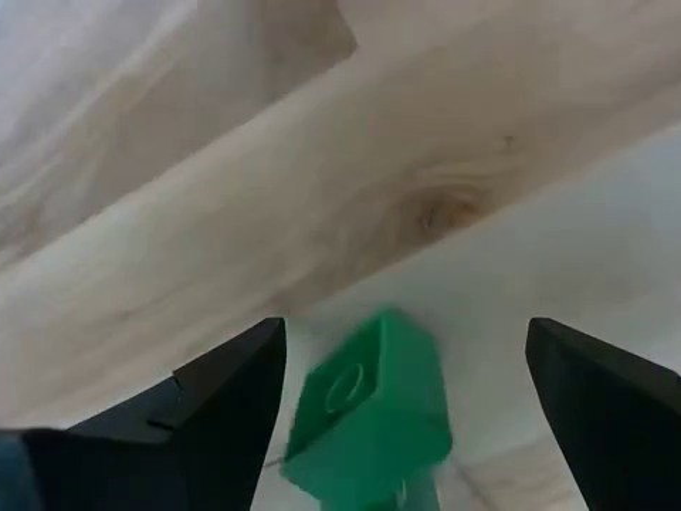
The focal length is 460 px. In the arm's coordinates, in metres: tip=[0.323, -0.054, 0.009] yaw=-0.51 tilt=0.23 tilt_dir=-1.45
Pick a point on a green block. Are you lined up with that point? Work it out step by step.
Green block: at (373, 412)
Where the gripper would land: (402, 339)
Offset right in the picture ≈ -0.011 m
Offset up in the picture ≈ 0.001 m
Picture right, in the arm's axes = (cos(yaw), sin(yaw)) = (cos(-0.51), sin(-0.51)) = (0.873, -0.488)
Picture up, in the arm's axes = (-sin(yaw), cos(yaw)) = (0.488, 0.873)
Move = offset right * picture right + offset up * picture up = -0.011 * (0.873, -0.488) + 0.001 * (0.488, 0.873) = (-0.009, 0.006) m
Goal = tip + move = (0.323, -0.054) + (-0.009, 0.006) = (0.314, -0.048) m
Distance to move = sqrt((-0.009)^2 + 0.006^2) = 0.011 m
Lined up (within 0.02 m)? 0.011 < 0.02, so yes
